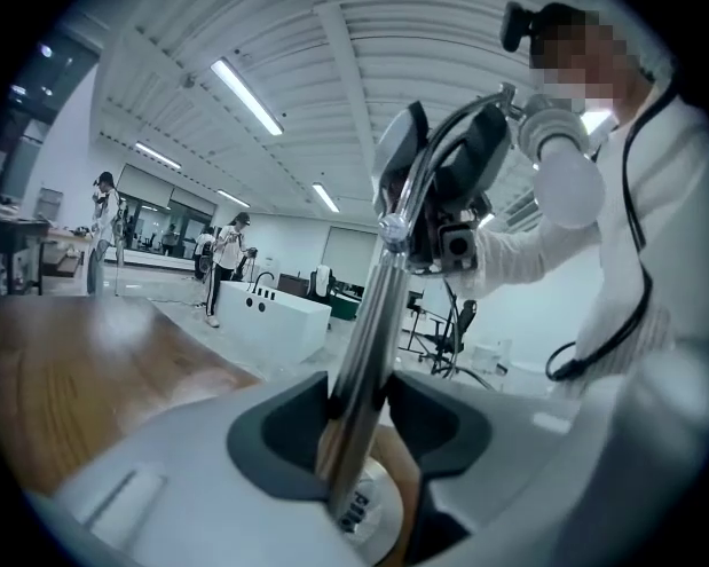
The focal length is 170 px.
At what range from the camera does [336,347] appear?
2.327 meters

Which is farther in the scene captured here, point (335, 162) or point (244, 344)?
point (335, 162)

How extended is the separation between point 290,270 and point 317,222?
1.557m

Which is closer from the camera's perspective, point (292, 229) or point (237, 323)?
point (237, 323)

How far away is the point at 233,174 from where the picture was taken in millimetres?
3142

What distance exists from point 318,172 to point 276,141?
3.178 ft

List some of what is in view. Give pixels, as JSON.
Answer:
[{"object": "upright chrome pole", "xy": [372, 337]}]

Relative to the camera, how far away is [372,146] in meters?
1.913

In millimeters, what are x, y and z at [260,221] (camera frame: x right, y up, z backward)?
(-2896, 1922, -4785)

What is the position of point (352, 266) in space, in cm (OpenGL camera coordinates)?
(-6.1, 46.3, -460.3)

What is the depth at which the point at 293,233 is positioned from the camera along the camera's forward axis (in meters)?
4.688

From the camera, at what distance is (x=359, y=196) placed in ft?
11.800

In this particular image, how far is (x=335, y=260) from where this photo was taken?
4.621 meters

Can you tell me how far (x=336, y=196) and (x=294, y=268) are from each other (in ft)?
7.244

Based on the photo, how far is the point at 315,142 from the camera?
211.9 cm

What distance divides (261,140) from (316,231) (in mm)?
2714

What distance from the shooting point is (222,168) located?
2.891 m
